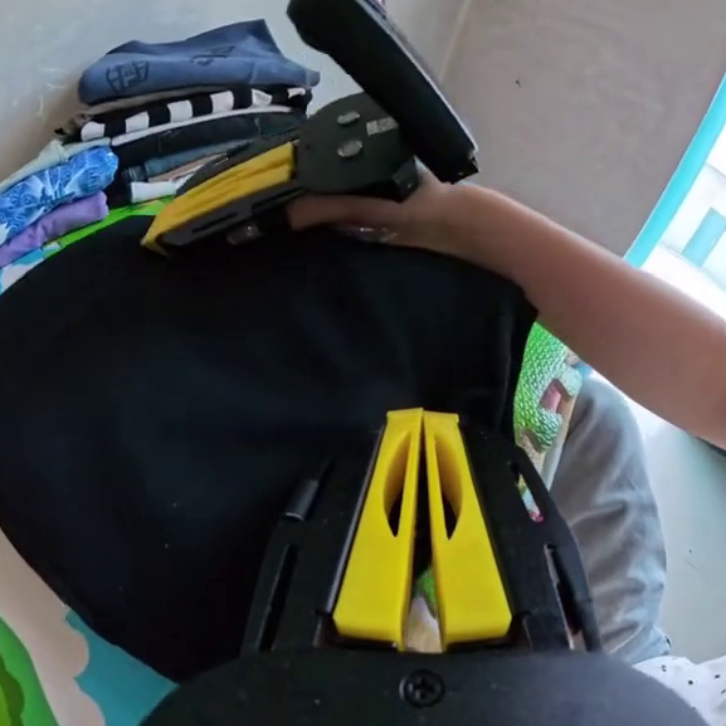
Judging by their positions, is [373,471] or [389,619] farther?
[373,471]

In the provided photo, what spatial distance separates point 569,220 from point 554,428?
1374 mm

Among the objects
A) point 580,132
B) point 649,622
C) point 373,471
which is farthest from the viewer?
point 580,132

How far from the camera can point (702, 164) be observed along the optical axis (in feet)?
2.698

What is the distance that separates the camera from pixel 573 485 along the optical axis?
288 mm

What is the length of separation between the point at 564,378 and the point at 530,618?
1.018 ft

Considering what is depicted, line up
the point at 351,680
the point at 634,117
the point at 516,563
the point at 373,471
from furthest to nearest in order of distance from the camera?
the point at 634,117 > the point at 373,471 > the point at 516,563 > the point at 351,680

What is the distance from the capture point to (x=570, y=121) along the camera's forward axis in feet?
3.465

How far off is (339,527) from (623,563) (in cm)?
33.8

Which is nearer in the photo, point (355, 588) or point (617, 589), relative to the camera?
point (355, 588)

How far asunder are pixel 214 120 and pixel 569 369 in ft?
2.018

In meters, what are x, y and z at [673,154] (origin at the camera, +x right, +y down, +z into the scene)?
(1.078, -0.832, 0.851)

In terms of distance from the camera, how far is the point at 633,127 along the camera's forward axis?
90.7 centimetres

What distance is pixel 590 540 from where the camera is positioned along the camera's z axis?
0.863ft

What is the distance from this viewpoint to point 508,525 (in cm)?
7.1

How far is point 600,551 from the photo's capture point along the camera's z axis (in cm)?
25.5

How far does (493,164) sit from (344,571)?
1668 millimetres

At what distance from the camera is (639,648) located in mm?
207

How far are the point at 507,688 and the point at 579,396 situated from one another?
13.89 inches

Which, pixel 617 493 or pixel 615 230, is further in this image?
pixel 615 230

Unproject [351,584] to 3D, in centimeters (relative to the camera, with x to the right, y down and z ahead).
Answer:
(-0.4, 4.5, 6.4)

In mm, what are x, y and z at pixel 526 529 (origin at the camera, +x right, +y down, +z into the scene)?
(37, 38, 69)

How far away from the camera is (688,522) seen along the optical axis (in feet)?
2.963
